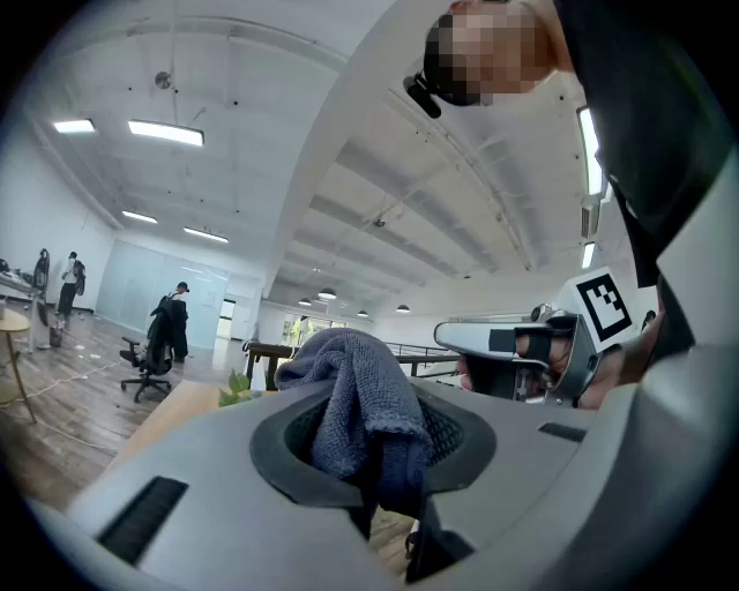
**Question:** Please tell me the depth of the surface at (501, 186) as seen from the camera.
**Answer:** 2.00 m

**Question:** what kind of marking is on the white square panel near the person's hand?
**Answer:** it has a black square with a blocky white pattern inside, like a fiducial tag.

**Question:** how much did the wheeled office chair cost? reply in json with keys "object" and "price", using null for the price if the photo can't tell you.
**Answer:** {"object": "office chair", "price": null}

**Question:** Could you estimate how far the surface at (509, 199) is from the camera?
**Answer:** 2.17 m

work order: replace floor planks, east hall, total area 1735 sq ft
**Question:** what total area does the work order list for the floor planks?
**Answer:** 1735 sq ft

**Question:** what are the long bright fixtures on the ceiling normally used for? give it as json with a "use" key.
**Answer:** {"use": "lighting the room"}

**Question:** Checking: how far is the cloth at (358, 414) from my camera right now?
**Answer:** 0.07 m

